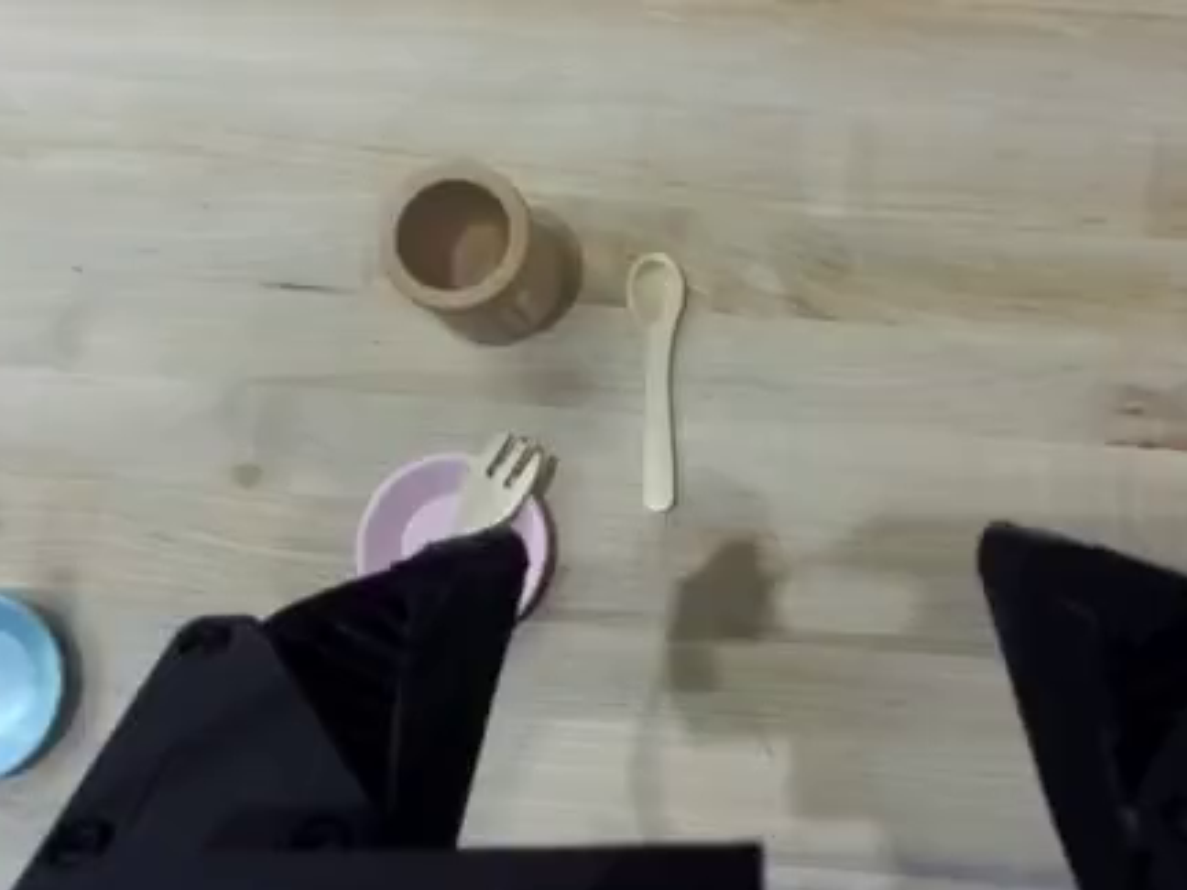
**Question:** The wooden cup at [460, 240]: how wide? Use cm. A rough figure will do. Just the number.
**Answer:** 5

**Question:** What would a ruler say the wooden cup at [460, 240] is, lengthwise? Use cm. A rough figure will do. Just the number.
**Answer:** 8

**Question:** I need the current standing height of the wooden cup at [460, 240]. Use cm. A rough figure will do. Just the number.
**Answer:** 6

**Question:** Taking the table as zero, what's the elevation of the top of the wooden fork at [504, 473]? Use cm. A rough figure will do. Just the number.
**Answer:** 2

